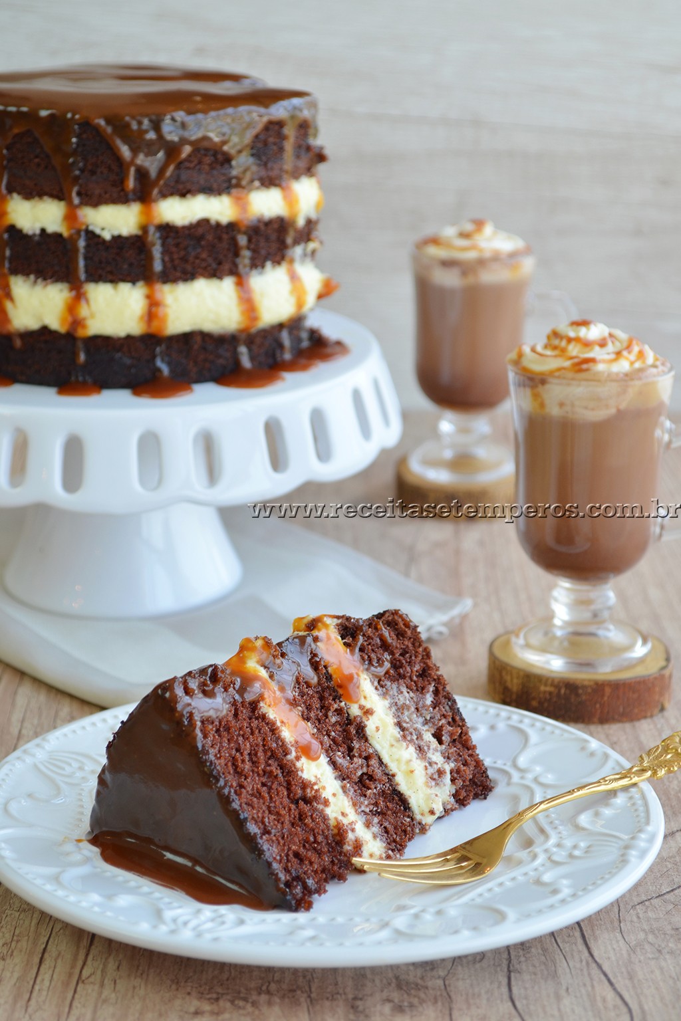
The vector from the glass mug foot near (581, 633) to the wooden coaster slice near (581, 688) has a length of 35 millimetres.
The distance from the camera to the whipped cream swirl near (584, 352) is 775 millimetres.
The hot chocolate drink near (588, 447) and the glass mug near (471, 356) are 314 millimetres apart.
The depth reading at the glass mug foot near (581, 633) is 823 millimetres.
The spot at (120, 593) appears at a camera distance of 884 millimetres.
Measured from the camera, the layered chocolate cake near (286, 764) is 676 millimetres away.
